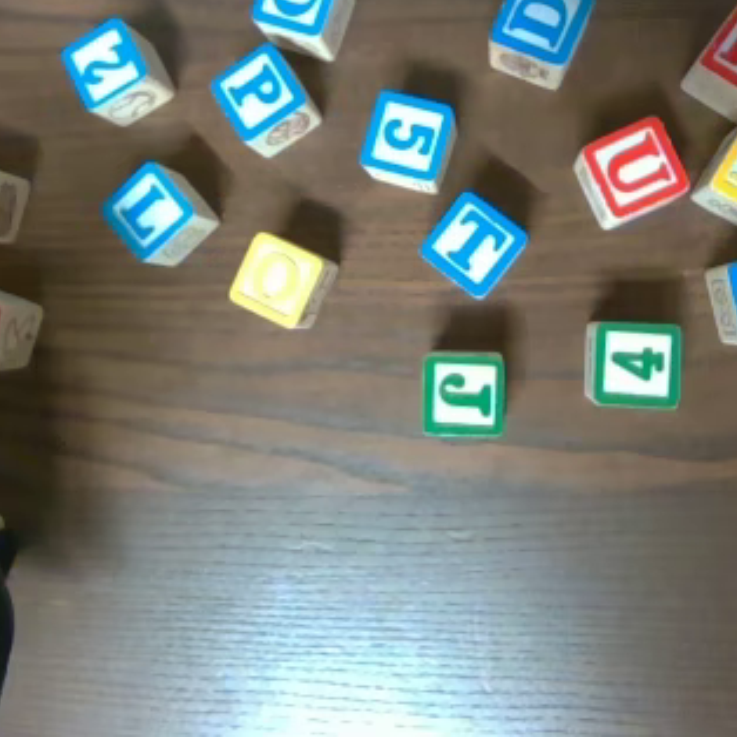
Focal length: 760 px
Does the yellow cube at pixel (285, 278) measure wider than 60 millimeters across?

nope

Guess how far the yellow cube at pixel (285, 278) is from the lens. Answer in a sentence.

The distance from the camera to the yellow cube at pixel (285, 278) is 297 millimeters.

